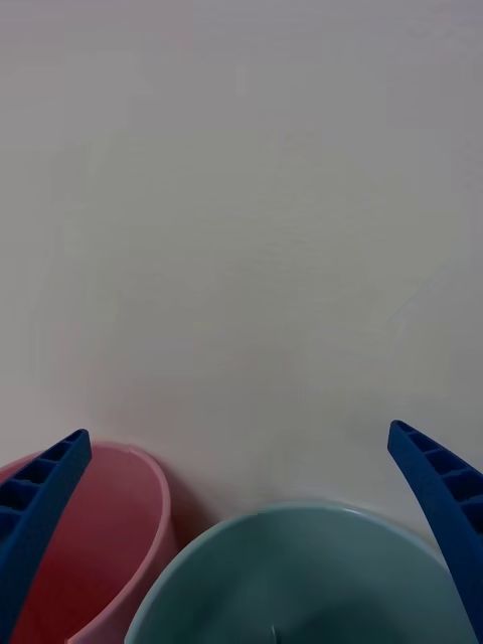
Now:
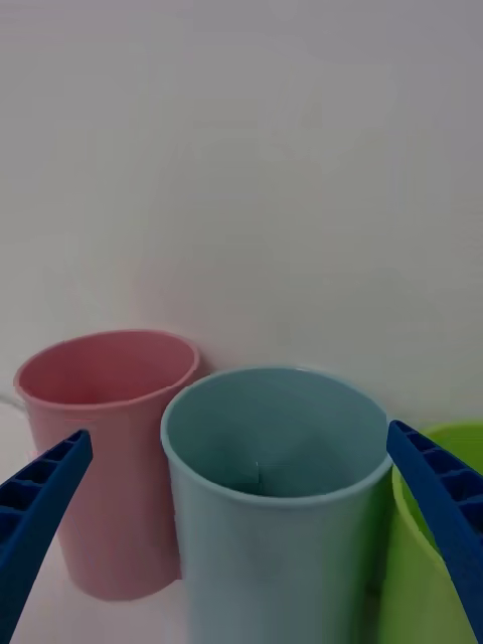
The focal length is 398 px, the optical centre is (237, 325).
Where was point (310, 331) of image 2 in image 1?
[328, 445]
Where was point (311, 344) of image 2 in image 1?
[331, 462]
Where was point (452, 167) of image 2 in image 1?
out of view
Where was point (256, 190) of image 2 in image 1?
[215, 245]
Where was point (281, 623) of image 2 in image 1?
out of view
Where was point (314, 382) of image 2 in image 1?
[345, 523]
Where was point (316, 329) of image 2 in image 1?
[337, 443]
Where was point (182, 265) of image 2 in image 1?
[124, 353]
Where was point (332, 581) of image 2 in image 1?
out of view
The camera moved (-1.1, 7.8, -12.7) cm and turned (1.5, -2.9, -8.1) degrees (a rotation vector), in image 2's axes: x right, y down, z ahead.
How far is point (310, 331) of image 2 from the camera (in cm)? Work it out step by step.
Match in image 1: (328, 445)
Lens distortion: small
Corrected for the turn = (328, 445) rotated by (-1.5, 2.9, 8.1) degrees = (331, 471)
Parallax in y = 471 − 331 = 140 px
Pixels from centre = 471 − 325 = 146 px
Depth = (focal length × move down − pixels from centre × move ahead) / parallax = (398 × 7.8 − 146 × (-12.7)) / 140 = (3104.4 − (-1854.2)) / 140 = 4958.6 / 140 = 35.4 cm
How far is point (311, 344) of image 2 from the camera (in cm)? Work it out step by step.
Match in image 1: (331, 462)
Lens distortion: small
Corrected for the turn = (331, 462) rotated by (-1.5, 2.9, 8.1) degrees = (332, 489)
Parallax in y = 489 − 344 = 145 px
Pixels from centre = 489 − 325 = 164 px
Depth = (focal length × move down − pixels from centre × move ahead) / parallax = (398 × 7.8 − 164 × (-12.7)) / 145 = (3104.4 − (-2082.8)) / 145 = 5187.2 / 145 = 35.8 cm
